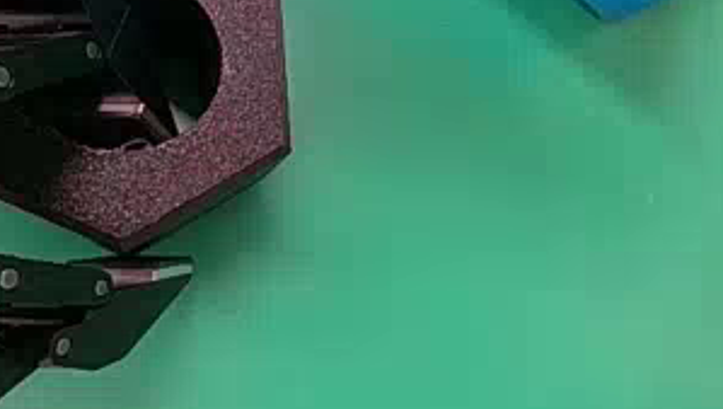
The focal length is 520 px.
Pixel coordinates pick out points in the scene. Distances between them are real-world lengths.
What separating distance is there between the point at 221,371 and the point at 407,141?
5.49 inches

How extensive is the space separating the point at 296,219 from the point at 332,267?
29 mm

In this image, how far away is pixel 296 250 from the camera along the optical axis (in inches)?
9.79

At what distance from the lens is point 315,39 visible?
10.13 inches

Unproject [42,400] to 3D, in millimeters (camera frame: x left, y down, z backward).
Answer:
(125, 77, -215)

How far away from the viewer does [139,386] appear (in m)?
0.226

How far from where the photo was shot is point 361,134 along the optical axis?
0.261 meters

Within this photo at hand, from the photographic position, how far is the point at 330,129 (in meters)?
0.257

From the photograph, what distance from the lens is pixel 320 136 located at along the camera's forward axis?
255mm

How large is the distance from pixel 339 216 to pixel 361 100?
5.9 cm

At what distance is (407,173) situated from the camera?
0.875 ft

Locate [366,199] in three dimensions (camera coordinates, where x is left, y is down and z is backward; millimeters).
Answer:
(-3, -2, -260)

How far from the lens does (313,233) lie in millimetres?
251

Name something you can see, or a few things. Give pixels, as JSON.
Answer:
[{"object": "nut", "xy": [252, 59]}]

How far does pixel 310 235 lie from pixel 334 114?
60mm
